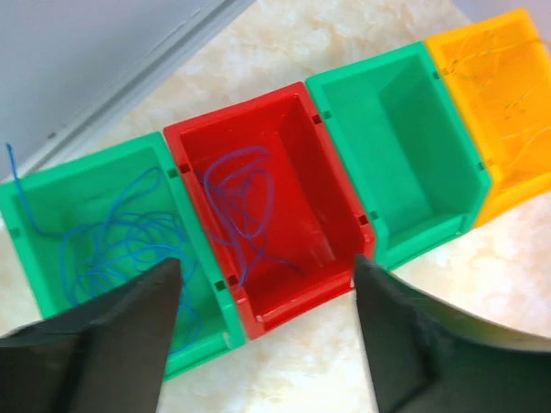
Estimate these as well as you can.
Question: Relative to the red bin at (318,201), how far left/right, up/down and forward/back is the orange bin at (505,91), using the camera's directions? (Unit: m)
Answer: right by 0.203, up by 0.117 and forward by 0.039

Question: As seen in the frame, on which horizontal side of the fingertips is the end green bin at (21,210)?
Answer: left

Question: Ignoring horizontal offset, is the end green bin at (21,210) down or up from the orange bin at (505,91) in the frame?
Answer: down

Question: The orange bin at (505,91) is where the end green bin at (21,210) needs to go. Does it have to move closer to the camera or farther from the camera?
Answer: farther

